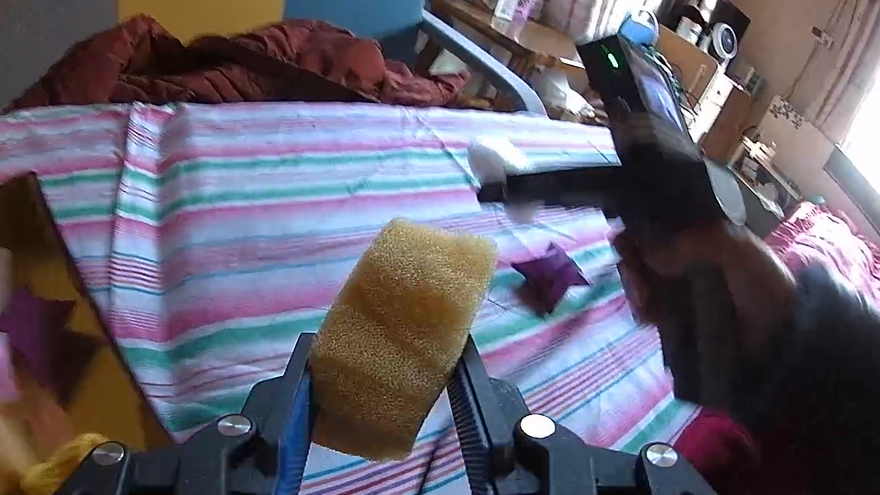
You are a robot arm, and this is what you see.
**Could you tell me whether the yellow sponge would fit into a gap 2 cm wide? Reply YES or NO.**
NO.

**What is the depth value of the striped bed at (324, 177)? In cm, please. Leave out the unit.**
40.1

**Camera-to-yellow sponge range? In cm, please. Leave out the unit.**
10.7

